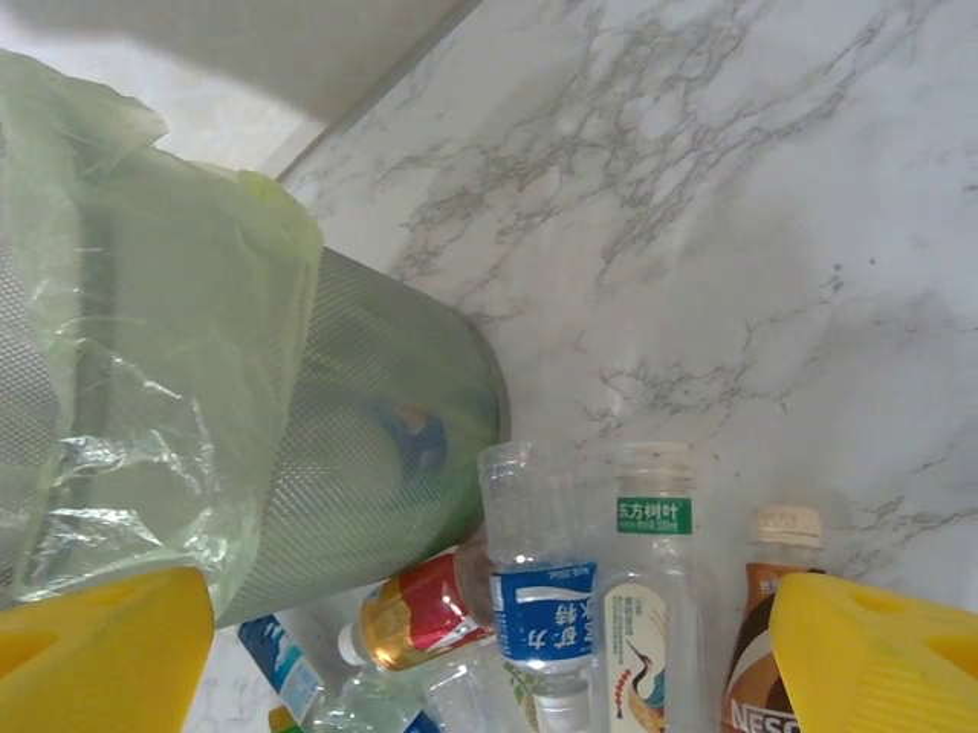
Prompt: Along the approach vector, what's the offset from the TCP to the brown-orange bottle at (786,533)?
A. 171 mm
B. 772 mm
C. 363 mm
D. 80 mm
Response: A.

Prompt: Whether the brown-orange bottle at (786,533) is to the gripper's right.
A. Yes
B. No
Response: A.

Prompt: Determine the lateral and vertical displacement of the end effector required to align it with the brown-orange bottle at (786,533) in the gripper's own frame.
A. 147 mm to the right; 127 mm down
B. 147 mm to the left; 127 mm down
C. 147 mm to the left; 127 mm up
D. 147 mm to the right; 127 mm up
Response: A.

